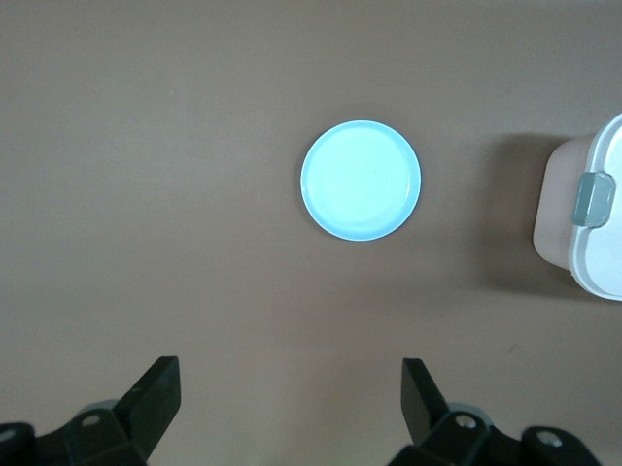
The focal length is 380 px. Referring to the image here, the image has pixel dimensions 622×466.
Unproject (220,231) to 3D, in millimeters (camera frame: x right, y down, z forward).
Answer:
(-153, -9, 614)

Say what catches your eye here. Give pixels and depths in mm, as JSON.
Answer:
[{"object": "white box", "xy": [595, 223], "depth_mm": 450}, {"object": "light-blue plate", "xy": [361, 181], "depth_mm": 597}]

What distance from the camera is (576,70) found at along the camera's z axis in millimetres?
576

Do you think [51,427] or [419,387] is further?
[51,427]

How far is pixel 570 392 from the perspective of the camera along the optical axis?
0.645 meters

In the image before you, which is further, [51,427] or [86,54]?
[51,427]

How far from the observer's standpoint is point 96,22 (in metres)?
0.575

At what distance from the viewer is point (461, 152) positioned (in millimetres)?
594

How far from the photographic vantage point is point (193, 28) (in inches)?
22.60

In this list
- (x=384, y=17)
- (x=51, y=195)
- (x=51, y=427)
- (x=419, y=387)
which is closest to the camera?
(x=419, y=387)

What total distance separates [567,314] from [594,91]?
14.11 inches

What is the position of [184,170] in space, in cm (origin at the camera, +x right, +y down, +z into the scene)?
(-20.8, -10.7, 60.2)

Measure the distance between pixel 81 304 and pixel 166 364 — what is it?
59.9 centimetres

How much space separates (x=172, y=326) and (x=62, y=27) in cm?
50.1

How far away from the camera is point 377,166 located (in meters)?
0.593

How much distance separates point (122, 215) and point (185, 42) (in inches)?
11.44

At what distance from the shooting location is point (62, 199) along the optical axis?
24.03 inches

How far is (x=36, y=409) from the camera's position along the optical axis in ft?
2.159
